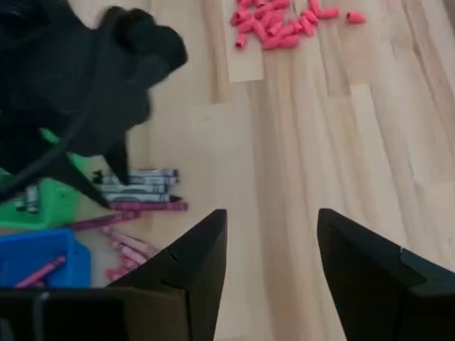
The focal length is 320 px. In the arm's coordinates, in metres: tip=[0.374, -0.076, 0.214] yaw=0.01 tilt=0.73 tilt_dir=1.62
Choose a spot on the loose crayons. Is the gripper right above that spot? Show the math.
Loose crayons: at (138, 187)
Where the gripper would land: (264, 264)
Error right in the image ≈ -0.130 m
Error up in the image ≈ 0.077 m
Image right, in the arm's axes = (cos(yaw), sin(yaw)) = (cos(0.01), sin(0.01)) = (1.000, 0.010)
Image up, in the arm's axes = (-sin(yaw), cos(yaw)) = (-0.010, 1.000)
Move = error right · image right + error up · image up = -0.130 · (1.000, 0.010) + 0.077 · (-0.010, 1.000) = (-0.131, 0.076) m
New position = tip + move = (0.374, -0.076) + (-0.131, 0.076) = (0.243, 0.000) m
Distance to move = √((-0.131)² + 0.076²) = 0.151 m
Lined up (within 0.02 m)? 0.151 ≥ 0.02, so no
